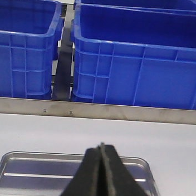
Input: Robot, how far forward along the approach axis is the tray @ (30, 193) from your fingertips?
[1] 33.9 centimetres
[2] 19.6 centimetres
Output: 2
Input: Should the gripper go up or down in the onboard camera view so it's aimed squarely at the tray @ (30, 193)?
[1] up
[2] down
Output: 2
Input: Left or right: which way must the jaws travel to line up with the tray @ (30, 193)?
[1] left
[2] right
Output: 1
